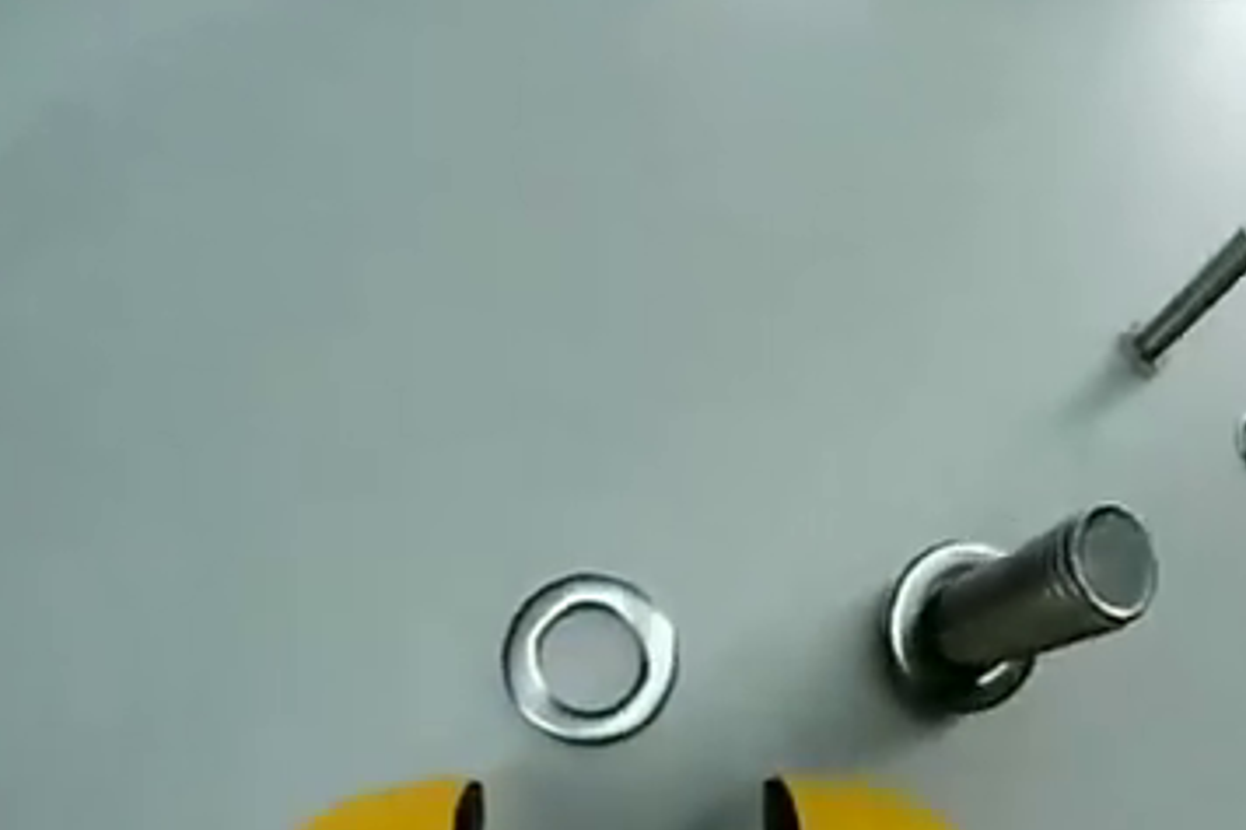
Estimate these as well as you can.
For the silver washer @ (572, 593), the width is 3.6 cm.
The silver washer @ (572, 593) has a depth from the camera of 15.6 cm.
